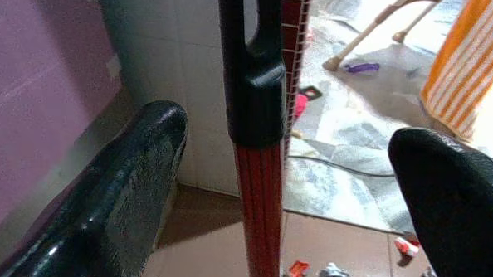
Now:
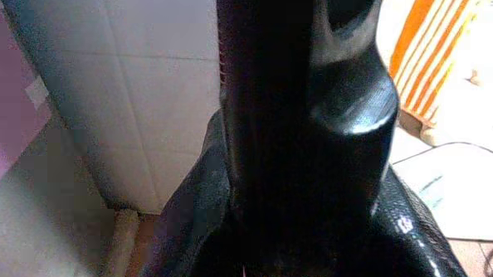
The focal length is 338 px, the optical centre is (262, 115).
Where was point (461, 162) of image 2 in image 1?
hidden
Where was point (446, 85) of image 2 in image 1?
[485, 99]
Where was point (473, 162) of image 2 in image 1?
out of view
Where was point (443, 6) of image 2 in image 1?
[489, 21]
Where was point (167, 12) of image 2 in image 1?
hidden
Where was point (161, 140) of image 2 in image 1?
[205, 120]
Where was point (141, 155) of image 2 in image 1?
hidden
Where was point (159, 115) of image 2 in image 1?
[207, 98]
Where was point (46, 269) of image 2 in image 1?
hidden
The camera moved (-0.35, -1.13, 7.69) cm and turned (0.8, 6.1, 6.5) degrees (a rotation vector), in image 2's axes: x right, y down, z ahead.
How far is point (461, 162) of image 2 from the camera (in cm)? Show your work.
Same point in image 1: hidden, so can't triangulate
Estimated depth ≈ 107.7 cm
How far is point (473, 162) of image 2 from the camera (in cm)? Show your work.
Same point in image 1: out of view, so can't triangulate
Estimated depth ≈ 108.1 cm
